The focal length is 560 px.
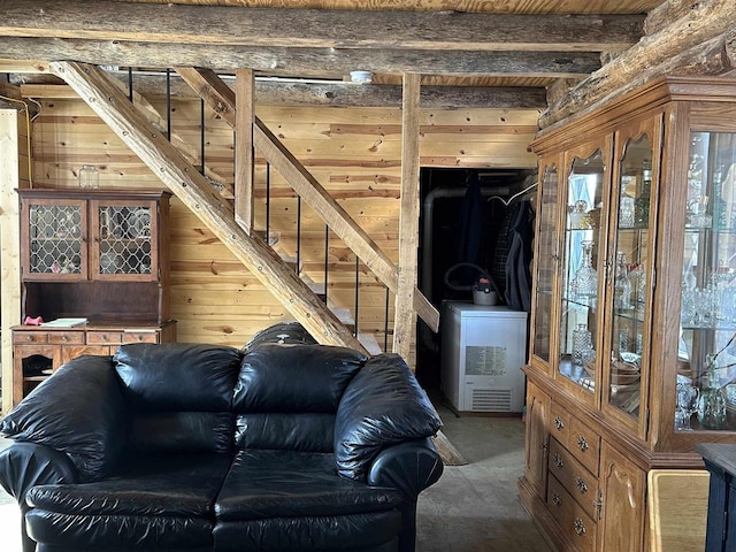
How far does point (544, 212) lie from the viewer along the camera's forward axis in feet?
9.80

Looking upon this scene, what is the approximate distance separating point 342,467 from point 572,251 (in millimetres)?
1478

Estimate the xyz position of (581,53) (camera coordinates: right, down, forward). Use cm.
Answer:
(132, -137, 343)

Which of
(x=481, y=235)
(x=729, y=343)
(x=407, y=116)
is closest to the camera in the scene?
(x=729, y=343)

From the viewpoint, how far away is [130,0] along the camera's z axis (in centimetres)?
281

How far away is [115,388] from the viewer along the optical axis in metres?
2.61

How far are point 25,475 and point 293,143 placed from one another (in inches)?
137

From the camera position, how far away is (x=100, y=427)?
2.33m

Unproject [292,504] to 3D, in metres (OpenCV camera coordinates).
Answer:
(-0.29, 0.88, 2.14)

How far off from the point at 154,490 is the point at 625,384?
1882 mm

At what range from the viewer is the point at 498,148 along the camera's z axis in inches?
197

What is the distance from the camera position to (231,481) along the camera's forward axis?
7.58 feet

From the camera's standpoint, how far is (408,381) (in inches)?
104

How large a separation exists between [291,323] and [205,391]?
191 cm

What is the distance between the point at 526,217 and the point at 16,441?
3863 millimetres

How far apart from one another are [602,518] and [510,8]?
7.91ft

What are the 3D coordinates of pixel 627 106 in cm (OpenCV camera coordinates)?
(95, -62, 204)

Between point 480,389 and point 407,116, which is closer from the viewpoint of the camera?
point 407,116

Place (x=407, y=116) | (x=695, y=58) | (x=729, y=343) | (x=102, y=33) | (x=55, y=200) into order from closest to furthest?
(x=729, y=343), (x=695, y=58), (x=102, y=33), (x=407, y=116), (x=55, y=200)

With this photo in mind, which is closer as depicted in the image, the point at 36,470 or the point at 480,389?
the point at 36,470

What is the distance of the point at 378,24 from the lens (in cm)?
287

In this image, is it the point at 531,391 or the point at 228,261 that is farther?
the point at 228,261

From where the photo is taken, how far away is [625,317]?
7.05ft
